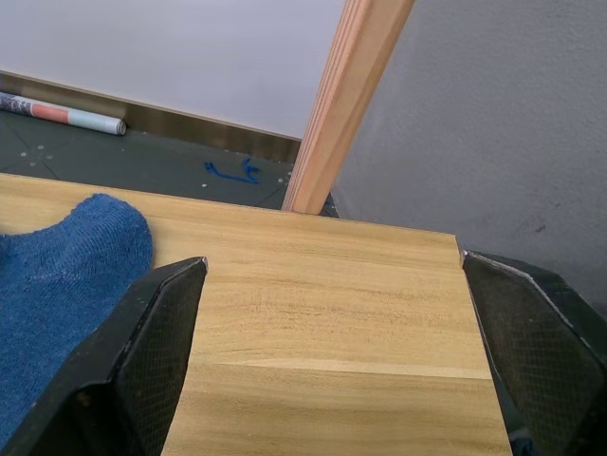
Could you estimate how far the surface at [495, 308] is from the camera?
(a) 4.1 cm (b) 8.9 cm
b
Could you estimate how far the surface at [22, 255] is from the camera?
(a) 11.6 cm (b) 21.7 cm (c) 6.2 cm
b
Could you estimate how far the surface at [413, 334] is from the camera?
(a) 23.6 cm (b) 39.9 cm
a
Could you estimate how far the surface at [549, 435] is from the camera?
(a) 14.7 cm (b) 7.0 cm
b
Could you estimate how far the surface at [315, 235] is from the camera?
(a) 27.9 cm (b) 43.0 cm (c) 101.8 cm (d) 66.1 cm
a
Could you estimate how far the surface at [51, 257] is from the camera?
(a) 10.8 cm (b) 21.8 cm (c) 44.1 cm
b
